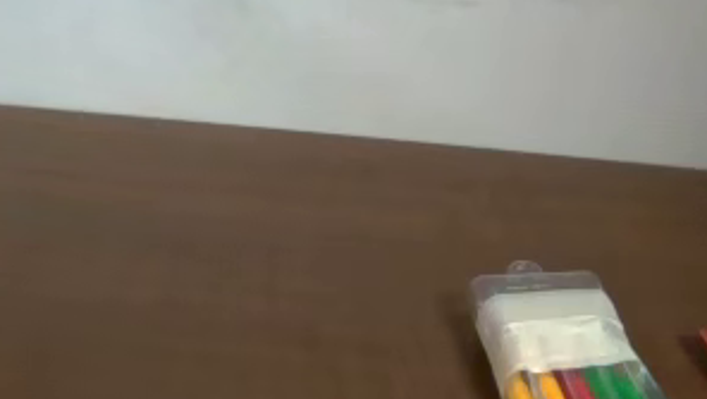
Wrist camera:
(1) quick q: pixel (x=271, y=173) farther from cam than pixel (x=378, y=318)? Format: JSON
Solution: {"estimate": true}
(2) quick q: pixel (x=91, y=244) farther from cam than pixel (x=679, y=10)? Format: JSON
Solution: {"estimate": false}
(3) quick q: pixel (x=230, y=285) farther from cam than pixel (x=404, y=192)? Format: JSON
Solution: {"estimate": false}
